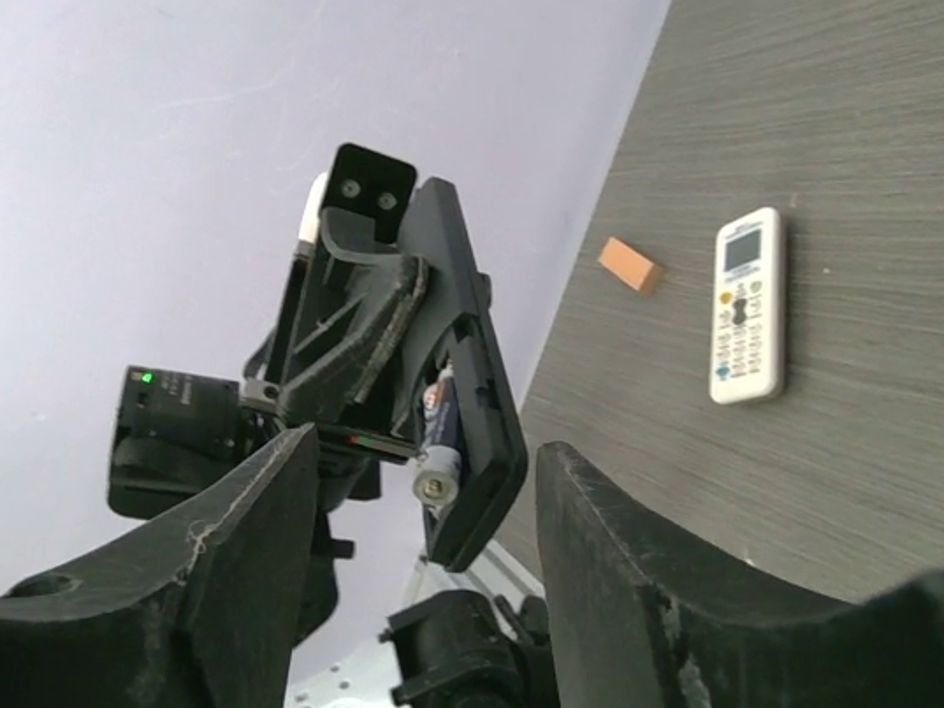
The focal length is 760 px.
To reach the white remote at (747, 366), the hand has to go right.
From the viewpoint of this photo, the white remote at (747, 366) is 0.476 metres away.
